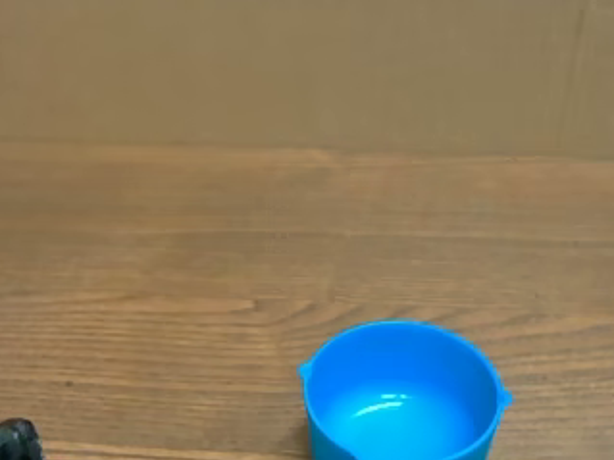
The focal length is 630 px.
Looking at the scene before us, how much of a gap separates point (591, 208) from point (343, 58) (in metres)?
0.260

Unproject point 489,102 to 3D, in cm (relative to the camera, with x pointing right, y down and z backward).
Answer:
(17.5, -12.1, -58.6)

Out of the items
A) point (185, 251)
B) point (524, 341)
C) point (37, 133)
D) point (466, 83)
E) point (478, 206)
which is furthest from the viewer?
point (37, 133)

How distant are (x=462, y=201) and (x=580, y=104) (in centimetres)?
16.8

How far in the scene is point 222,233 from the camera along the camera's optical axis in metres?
0.485

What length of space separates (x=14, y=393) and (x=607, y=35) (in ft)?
1.768

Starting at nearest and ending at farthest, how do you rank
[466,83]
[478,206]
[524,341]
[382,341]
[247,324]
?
[382,341] → [524,341] → [247,324] → [478,206] → [466,83]

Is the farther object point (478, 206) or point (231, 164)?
point (231, 164)

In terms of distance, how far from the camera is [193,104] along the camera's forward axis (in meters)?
0.625

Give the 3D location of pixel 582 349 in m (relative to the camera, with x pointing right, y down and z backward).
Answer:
(0.162, 0.070, -0.355)

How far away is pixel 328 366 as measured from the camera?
296mm

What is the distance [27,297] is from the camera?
0.421m

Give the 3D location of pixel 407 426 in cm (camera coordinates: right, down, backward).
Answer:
(5.0, 9.7, -30.6)

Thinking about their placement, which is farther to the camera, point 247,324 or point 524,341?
point 247,324

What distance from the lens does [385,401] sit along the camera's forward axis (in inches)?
12.46

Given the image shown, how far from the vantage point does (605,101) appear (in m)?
0.571

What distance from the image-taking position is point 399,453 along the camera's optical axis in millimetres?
294

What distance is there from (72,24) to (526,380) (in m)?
0.511

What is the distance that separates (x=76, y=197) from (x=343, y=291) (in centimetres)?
26.5

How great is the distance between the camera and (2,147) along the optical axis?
0.649 metres

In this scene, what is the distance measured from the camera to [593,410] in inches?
12.37

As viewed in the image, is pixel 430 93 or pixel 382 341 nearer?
pixel 382 341

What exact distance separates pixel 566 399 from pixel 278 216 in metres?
0.265
